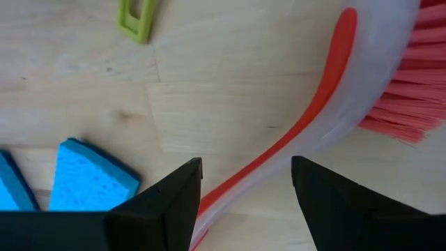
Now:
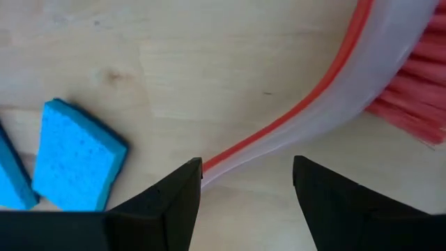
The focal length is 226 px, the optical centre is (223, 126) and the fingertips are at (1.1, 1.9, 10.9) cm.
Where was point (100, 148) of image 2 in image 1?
[114, 183]
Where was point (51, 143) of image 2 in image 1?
[66, 180]
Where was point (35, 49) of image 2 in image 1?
[50, 94]
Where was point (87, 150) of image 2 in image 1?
[101, 185]
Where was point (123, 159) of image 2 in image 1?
[136, 192]
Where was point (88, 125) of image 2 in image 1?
[102, 162]
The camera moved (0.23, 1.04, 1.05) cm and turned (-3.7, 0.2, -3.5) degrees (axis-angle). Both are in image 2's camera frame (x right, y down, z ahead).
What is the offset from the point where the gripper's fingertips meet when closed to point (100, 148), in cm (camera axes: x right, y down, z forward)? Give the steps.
Same point in image 1: (114, 183)
Lens distortion: small
With the camera's turn undone = (114, 183) rotated by (3.7, -0.2, 3.5) degrees = (112, 161)
Disparity in y = 161 - 148 = 13 px
Pixels from centre = 161 - 126 = 35 px
Depth = (focal length · move down - pixels from centre · move ahead) / disparity = (226 · 1.04 - 35 · 1.05) / 13 = (235.04 - 36.75) / 13 = 198.29 / 13 = 15.3 cm
Right of the camera ≈ -8.5 cm
Down from the camera ≈ 1.4 cm
Offset = (right, down, depth) - fingertips = (-8.5, 1.4, 15.3) - (1.1, 1.9, 10.9) = (-9.6, -0.5, 4.4) cm
If I closed now, would that point be between the fingertips? no
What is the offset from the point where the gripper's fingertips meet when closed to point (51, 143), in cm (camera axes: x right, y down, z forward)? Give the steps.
Same point in image 1: (66, 180)
Lens distortion: small
With the camera's turn undone = (66, 180) rotated by (3.7, -0.2, 3.5) degrees = (64, 155)
Disparity in x = 64 - 51 = 13 px
Pixels from centre = 64 - 223 = -159 px
Depth = (focal length · move right - pixels from centre · move ahead) / disparity = (226 · 0.23 - (-159) · 1.05) / 13 = (51.98 - (-166.95)) / 13 = 218.93 / 13 = 16.8 cm
Right of the camera ≈ -13.0 cm
Down from the camera ≈ 1.3 cm
Offset = (right, down, depth) - fingertips = (-13.0, 1.3, 16.8) - (1.1, 1.9, 10.9) = (-14.1, -0.6, 5.9) cm
If I closed now, would that point be between the fingertips? no
